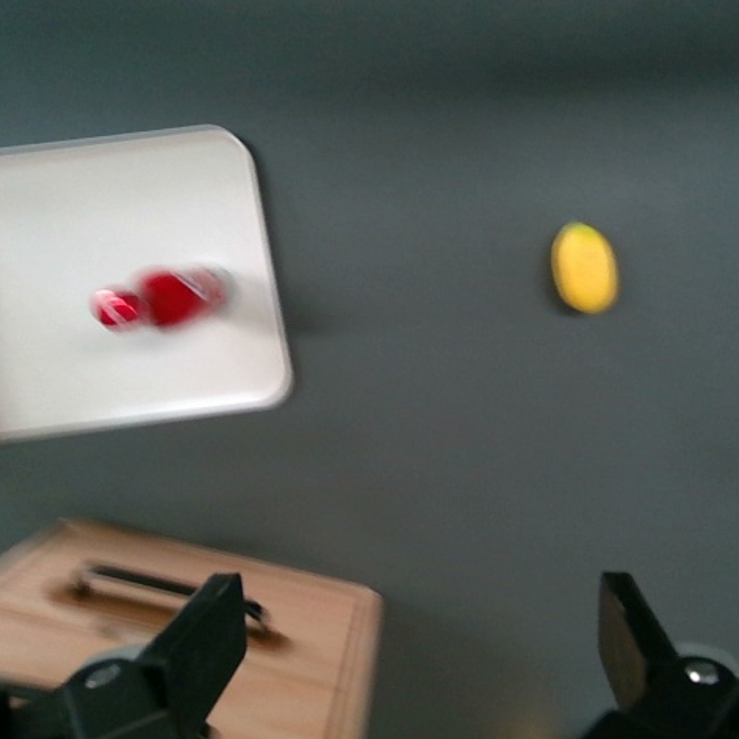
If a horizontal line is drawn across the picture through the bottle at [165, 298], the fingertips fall below it.
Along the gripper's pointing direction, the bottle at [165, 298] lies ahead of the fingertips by 34.6 centimetres.
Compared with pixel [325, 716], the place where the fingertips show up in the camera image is higher.
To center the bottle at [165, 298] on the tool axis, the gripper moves 22.7 centimetres left and 7.4 centimetres up.
